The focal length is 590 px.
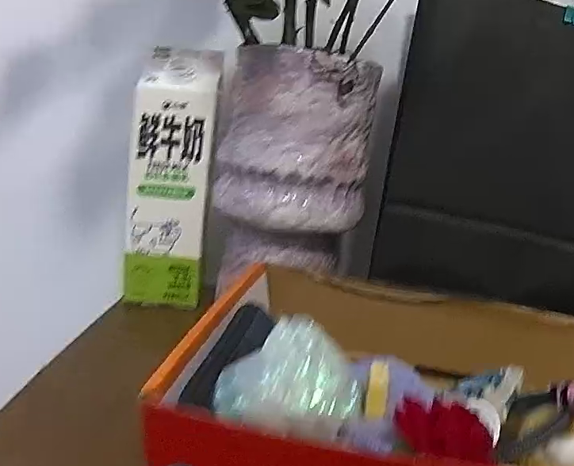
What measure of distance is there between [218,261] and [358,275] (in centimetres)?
14.0

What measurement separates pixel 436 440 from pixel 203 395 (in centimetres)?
11.2

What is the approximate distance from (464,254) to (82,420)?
32.1 cm

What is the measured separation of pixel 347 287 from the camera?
0.460 m

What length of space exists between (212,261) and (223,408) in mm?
338

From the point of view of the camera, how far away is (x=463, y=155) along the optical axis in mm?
462

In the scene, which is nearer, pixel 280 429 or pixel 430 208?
pixel 280 429

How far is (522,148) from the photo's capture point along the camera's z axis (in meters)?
0.453

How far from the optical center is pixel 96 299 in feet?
2.205

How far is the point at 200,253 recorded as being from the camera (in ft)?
1.774

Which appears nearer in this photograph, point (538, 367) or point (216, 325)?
point (216, 325)

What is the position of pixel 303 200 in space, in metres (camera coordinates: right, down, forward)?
(0.013, -0.026, 0.473)

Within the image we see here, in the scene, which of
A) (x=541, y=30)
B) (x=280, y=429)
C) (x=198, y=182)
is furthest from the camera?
(x=198, y=182)

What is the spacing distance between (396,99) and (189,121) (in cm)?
19.6

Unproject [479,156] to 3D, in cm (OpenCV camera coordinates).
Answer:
(15.3, -6.5, 46.1)

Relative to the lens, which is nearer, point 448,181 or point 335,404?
point 335,404

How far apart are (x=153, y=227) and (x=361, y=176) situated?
0.620 feet

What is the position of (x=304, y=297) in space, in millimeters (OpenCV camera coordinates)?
(13, 51, 471)

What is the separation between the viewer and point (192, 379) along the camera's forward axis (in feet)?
0.945

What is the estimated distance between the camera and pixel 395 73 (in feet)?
1.832

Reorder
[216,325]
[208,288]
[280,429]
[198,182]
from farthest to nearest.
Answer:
[208,288] > [198,182] > [216,325] > [280,429]

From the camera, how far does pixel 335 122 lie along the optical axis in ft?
1.523

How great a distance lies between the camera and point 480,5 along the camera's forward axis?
1.450ft
